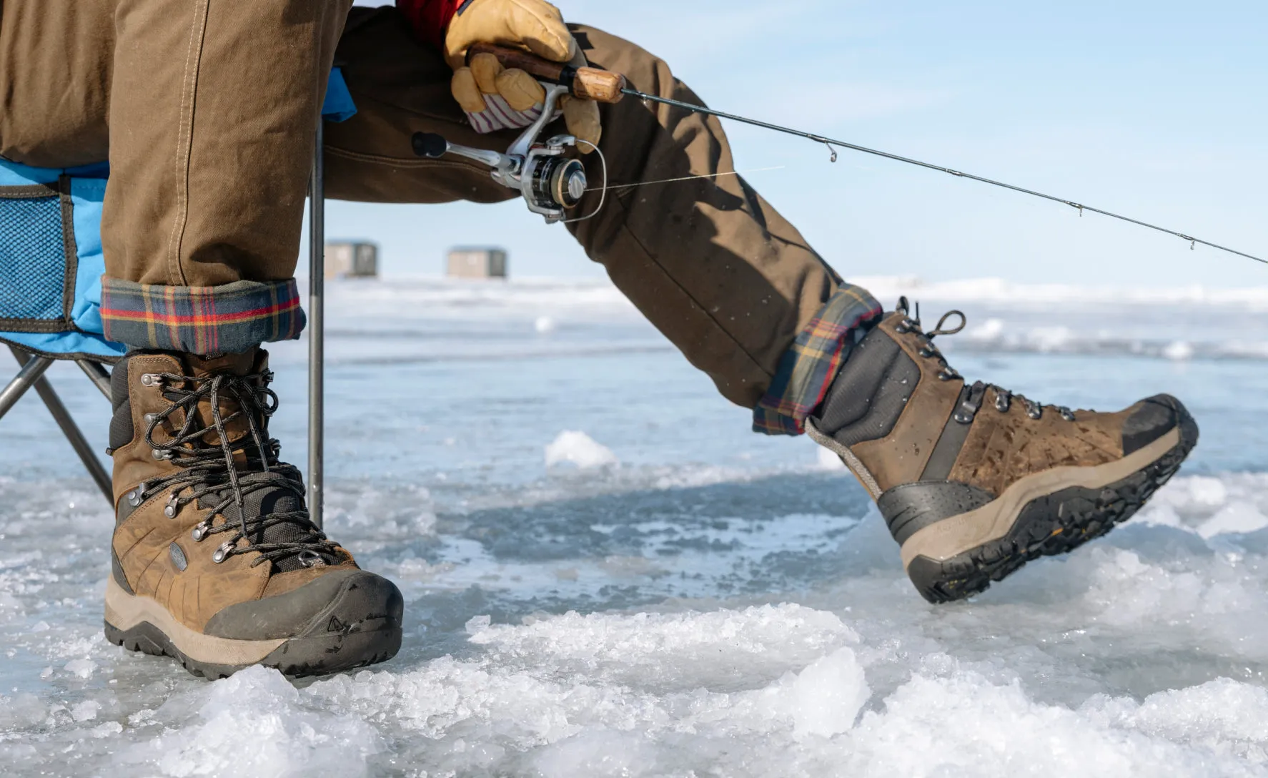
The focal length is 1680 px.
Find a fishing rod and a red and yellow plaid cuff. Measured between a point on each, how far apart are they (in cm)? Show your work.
Fishing rod: at (610, 88), depth ≈ 157.5 cm
Red and yellow plaid cuff: at (201, 315), depth ≈ 135.9 cm
Offset across the image ≈ 39.7 cm
Depth offset = 157.5 - 135.9 = 21.6 cm
Distance = √(offset across the image² + depth offset²) = √(39.7² + 21.6²) = 45.2 cm
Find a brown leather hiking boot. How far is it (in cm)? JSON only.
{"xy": [986, 458], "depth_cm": 157.7}
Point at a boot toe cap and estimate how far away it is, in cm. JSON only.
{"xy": [314, 609], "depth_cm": 131.6}
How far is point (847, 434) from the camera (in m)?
1.62
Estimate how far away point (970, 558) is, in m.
1.54
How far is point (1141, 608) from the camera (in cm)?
155.2
